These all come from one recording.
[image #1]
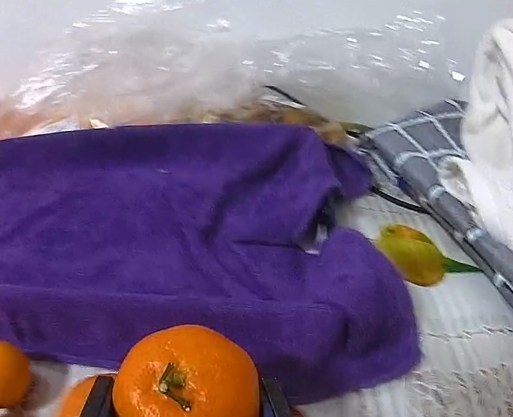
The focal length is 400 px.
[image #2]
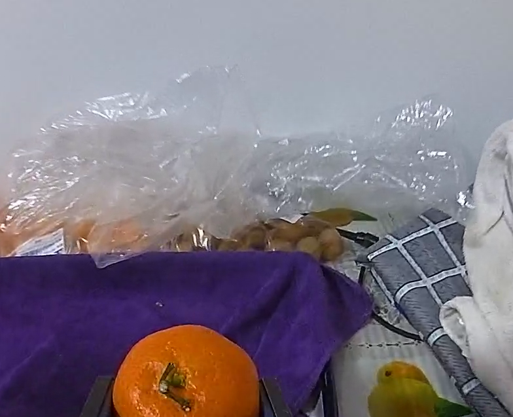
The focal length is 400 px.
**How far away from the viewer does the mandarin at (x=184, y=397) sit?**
89 millimeters.

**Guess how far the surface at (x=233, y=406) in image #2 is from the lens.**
92 millimeters.

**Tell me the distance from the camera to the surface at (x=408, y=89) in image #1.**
331 millimeters.

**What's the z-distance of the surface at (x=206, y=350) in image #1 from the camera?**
101 millimeters.

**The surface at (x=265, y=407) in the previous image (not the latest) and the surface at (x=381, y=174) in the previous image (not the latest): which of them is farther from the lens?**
The surface at (x=381, y=174) in the previous image (not the latest).

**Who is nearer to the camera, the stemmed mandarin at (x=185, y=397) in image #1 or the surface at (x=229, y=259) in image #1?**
The stemmed mandarin at (x=185, y=397) in image #1.

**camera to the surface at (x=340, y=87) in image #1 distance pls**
330 millimeters.

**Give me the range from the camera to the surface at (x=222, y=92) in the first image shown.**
339 millimeters.

